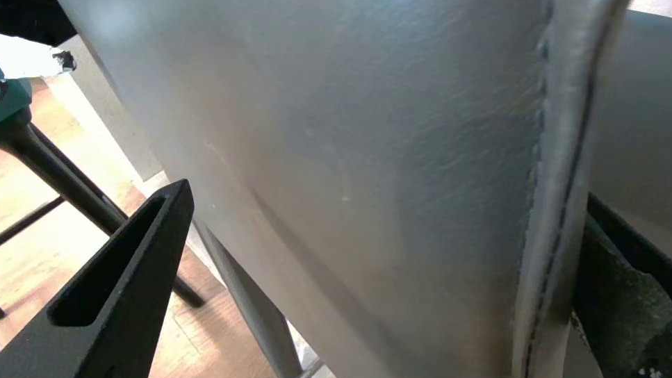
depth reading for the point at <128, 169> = 1.38 meters
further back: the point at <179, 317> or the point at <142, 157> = the point at <142, 157>
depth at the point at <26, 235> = 1.30 meters
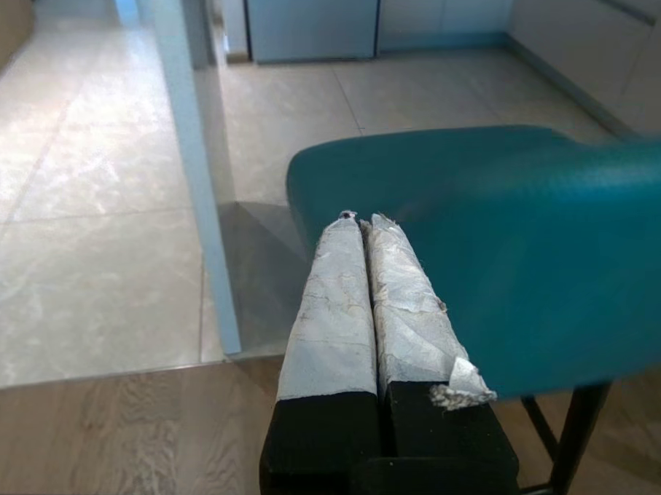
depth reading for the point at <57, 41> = 2.53 meters
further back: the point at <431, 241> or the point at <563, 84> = the point at <563, 84>
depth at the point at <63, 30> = 2.65 meters
